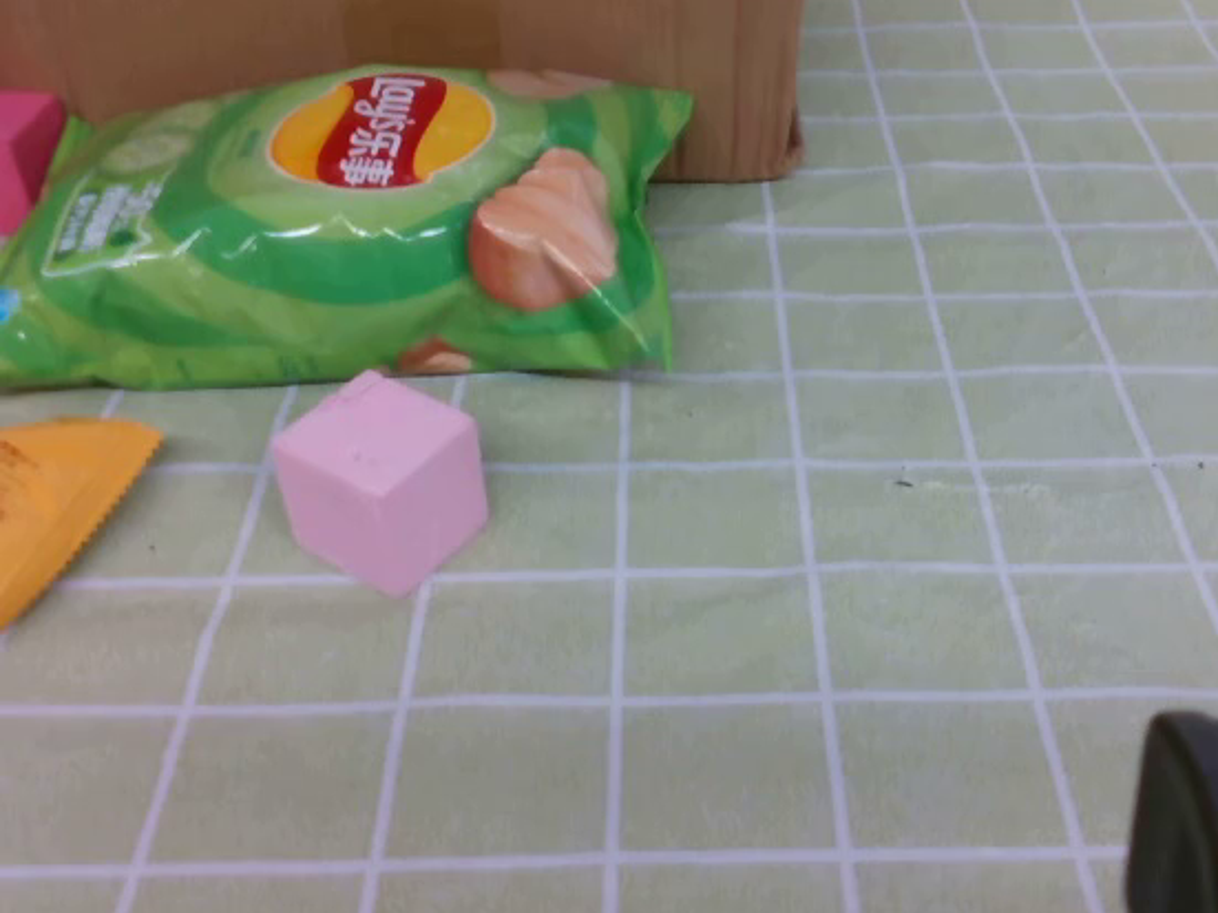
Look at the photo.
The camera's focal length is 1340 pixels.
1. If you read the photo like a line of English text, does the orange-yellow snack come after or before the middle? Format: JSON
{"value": "before"}
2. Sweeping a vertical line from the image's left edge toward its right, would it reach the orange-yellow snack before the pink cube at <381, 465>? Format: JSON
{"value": "yes"}
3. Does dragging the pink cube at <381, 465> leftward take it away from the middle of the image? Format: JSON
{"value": "yes"}
